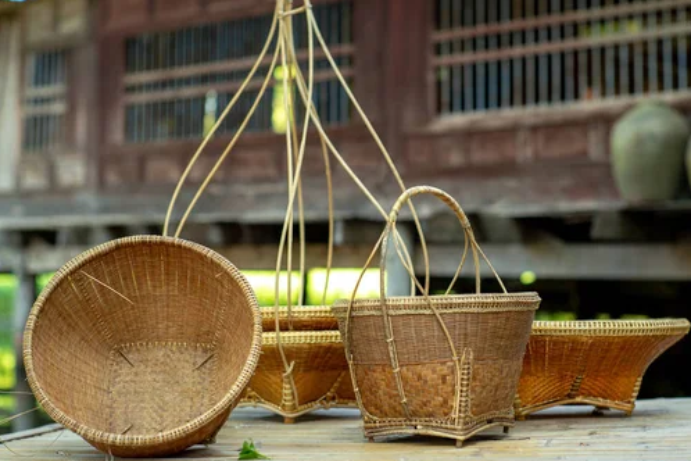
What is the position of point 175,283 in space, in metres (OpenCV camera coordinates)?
(-0.50, 0.16, 3.01)

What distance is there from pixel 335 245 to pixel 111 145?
122 inches

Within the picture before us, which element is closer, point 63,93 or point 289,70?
point 289,70

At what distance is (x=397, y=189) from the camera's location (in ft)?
24.8

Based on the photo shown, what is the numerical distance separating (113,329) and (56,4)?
7.54 m

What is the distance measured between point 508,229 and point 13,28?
611 cm

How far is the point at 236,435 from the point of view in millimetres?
3125

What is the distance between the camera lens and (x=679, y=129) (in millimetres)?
6425

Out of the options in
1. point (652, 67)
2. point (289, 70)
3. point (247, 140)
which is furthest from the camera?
point (247, 140)

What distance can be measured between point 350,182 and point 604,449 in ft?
17.8

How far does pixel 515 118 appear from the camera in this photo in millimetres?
7193

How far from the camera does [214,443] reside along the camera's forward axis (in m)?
2.91

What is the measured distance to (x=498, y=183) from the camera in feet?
23.9

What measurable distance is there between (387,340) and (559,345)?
2.52 ft

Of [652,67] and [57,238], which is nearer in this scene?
[652,67]

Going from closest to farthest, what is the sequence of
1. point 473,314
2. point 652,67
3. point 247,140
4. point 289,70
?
point 473,314 < point 289,70 < point 652,67 < point 247,140

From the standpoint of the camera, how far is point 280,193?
8275 millimetres

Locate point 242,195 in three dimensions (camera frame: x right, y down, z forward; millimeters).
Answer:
(-859, -294, 8487)

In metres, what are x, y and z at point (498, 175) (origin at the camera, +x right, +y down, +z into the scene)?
(1.09, -0.39, 7.29)

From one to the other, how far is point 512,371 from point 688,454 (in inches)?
22.6

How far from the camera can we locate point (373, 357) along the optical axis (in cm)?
278

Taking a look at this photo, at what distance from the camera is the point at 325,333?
329 centimetres

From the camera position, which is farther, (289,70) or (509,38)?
(509,38)
